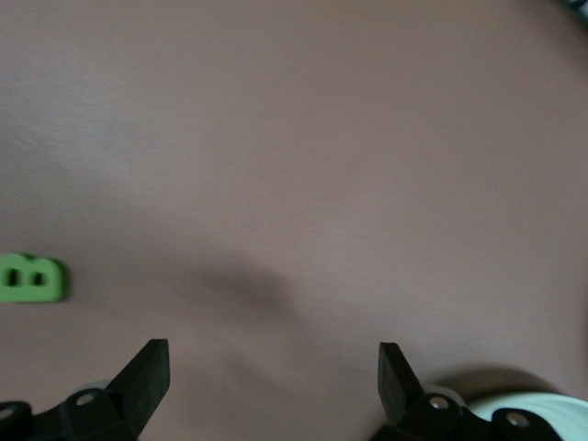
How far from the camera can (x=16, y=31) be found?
19.2 cm

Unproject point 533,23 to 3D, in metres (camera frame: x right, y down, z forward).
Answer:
(0.164, -0.139, 0.245)

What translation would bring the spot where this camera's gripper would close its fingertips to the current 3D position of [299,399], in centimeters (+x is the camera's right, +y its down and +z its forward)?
(1.2, 4.3, 5.0)

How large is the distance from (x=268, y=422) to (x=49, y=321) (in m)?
0.14

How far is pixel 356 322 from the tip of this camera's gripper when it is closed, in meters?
0.07

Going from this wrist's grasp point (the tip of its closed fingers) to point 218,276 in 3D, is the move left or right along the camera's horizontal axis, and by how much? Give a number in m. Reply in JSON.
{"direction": "left", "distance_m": 0.035}

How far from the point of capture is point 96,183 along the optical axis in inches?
7.76

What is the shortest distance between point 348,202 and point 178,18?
0.15 metres

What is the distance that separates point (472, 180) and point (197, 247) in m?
0.18

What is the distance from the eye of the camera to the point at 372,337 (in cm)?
22.2

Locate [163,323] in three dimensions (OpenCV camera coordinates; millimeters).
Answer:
(-76, 57, 202)

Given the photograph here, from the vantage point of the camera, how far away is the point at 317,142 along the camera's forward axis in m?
0.22

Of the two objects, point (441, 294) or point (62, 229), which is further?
point (441, 294)

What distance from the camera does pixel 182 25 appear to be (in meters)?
0.21

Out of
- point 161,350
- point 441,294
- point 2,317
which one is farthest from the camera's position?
point 441,294

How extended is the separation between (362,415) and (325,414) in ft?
0.08

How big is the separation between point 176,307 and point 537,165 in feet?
0.83

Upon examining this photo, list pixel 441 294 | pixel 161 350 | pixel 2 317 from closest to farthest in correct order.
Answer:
pixel 161 350
pixel 2 317
pixel 441 294

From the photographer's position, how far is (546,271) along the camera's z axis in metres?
0.24

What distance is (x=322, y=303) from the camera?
0.22 metres

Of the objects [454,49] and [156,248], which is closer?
[156,248]

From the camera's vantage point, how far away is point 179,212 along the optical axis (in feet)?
0.67

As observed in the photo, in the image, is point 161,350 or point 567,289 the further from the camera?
point 567,289

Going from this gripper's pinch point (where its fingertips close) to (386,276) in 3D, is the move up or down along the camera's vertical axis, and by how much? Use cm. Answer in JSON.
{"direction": "up", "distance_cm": 3.0}

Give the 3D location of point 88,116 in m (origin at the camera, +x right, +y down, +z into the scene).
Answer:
(-0.116, -0.060, 0.197)

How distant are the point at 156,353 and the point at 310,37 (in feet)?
0.64

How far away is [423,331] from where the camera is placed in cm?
22.8
